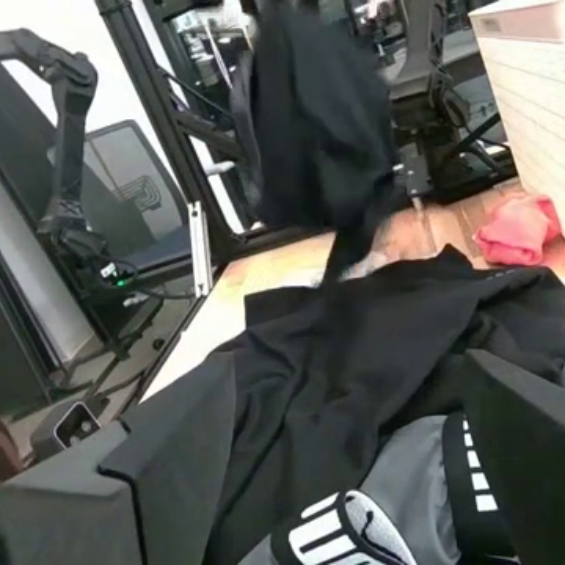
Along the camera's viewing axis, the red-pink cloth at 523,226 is 463 mm out.
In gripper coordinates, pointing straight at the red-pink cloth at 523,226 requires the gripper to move down.
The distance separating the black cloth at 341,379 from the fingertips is 198 mm.
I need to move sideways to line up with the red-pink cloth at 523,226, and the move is 188 mm to the right.
